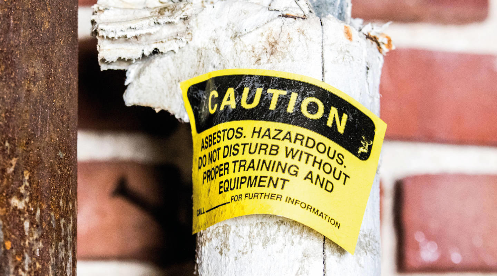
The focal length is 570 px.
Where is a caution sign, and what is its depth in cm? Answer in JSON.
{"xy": [280, 151], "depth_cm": 26.3}
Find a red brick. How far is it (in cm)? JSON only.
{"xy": [134, 216], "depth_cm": 38.5}
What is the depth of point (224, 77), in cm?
28.2
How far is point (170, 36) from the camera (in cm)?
29.7
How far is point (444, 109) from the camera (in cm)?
39.7
